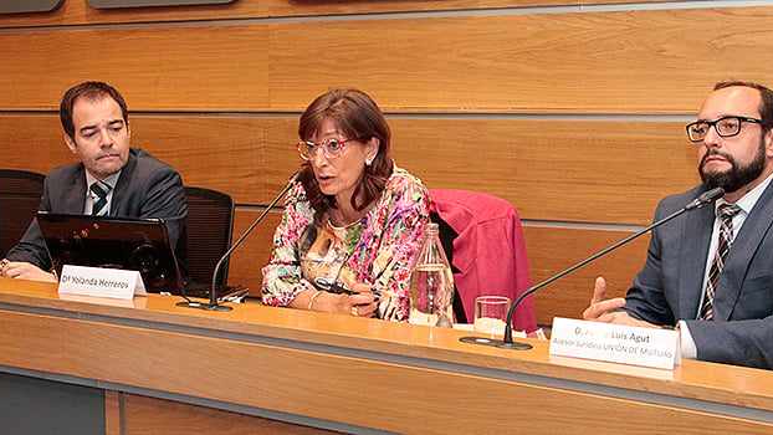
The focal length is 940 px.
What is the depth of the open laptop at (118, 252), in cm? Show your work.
Edge pixels: (36, 215), (182, 291)
True span across the view ≈ 37.9 cm
Span in the image = sqrt((182 - 36)^2 + (291 - 215)^2) = 165 px
Distance from the camera = focal length * true span / span in the image = 940 * 37.9 / 165 = 215.9 cm
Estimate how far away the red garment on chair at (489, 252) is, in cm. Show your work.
Edge pixels: (490, 194), (518, 332)
True span across the view ≈ 37.0 cm
Span in the image = sqrt((518 - 490)^2 + (332 - 194)^2) = 141 px
Distance from the camera = focal length * true span / span in the image = 940 * 37.0 / 141 = 246.7 cm
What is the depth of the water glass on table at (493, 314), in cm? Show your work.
Edge pixels: (493, 295), (493, 336)
True span across the view ≈ 7.8 cm
Span in the image = 336 - 295 = 41 px
Distance from the camera = focal length * true span / span in the image = 940 * 7.8 / 41 = 178.8 cm
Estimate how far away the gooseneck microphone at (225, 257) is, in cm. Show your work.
Edge pixels: (301, 172), (179, 305)
True span across the view ≈ 38.3 cm
Span in the image = sqrt((301 - 179)^2 + (305 - 172)^2) = 180 px
Distance from the camera = focal length * true span / span in the image = 940 * 38.3 / 180 = 200.0 cm
